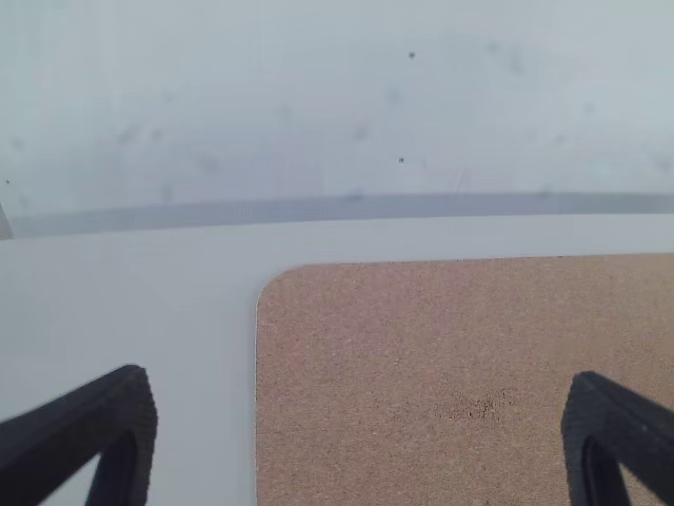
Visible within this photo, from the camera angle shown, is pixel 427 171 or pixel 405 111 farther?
pixel 427 171

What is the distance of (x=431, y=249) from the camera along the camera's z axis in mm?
416

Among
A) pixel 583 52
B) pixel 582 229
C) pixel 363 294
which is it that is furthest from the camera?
pixel 583 52

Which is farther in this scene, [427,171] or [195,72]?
[427,171]

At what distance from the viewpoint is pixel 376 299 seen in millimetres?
379

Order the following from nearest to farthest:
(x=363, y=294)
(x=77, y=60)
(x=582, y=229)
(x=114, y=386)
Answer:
(x=114, y=386)
(x=363, y=294)
(x=582, y=229)
(x=77, y=60)

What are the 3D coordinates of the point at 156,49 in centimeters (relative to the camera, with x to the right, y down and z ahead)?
(-23.6, -24.4, 58.3)

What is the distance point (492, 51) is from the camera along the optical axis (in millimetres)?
623

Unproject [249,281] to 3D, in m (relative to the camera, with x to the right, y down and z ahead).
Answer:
(-0.077, 0.012, 0.387)

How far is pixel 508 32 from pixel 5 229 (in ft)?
2.511

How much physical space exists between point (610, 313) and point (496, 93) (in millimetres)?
375

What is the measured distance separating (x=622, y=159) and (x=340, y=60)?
426 mm

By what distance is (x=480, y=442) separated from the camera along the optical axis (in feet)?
1.013

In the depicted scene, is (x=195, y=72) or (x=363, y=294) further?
(x=195, y=72)

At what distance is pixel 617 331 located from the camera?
1.207 ft

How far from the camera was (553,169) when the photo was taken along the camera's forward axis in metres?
0.755

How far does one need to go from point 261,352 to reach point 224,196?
0.443m

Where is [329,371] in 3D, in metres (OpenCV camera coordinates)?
(-0.020, 0.064, 0.338)

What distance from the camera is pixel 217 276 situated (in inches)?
15.31

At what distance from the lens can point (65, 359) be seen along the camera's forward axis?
332mm

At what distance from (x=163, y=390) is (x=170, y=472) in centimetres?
5.6

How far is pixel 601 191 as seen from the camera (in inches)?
31.02

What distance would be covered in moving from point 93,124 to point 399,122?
388mm
